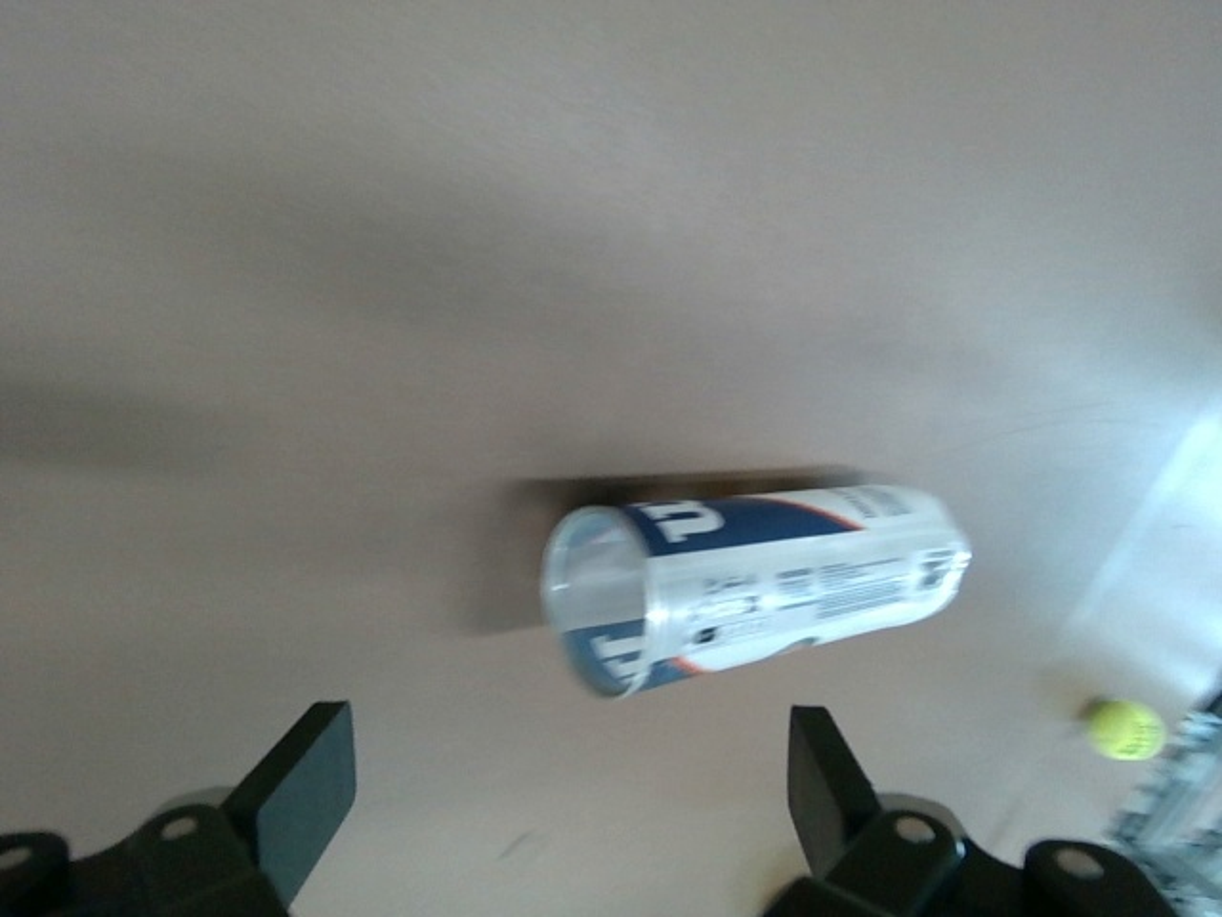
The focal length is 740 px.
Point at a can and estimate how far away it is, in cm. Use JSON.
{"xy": [669, 591], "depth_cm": 27.2}
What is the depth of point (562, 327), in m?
0.28
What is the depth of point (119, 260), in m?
0.20
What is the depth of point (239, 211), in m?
0.20
